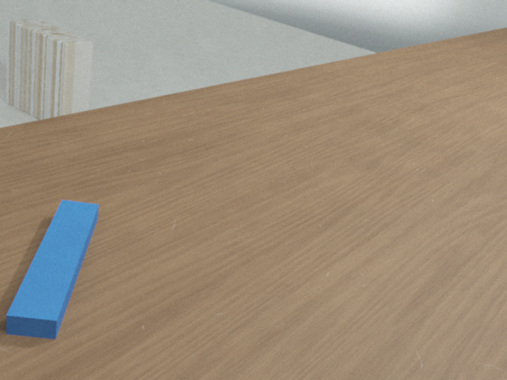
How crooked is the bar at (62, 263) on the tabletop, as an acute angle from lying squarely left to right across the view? 87 deg
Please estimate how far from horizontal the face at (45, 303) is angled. 0 deg
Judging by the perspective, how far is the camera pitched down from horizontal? 25 deg
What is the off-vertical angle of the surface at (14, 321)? 0 deg
